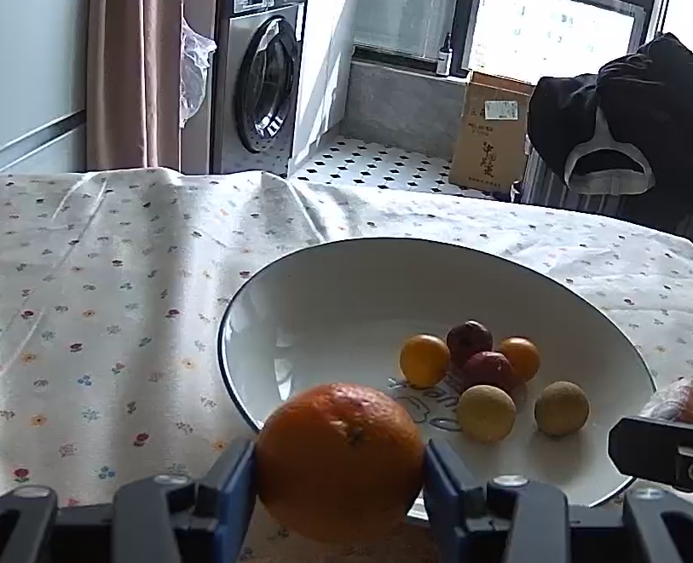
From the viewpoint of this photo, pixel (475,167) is 2.50 m away.
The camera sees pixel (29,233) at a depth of 0.40 m.
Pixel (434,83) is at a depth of 2.65 m.
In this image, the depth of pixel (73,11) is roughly 1.00 m.
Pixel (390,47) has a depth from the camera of 2.82 m.
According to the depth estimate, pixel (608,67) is 1.19 m from the camera.
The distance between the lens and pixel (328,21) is 2.30 m.
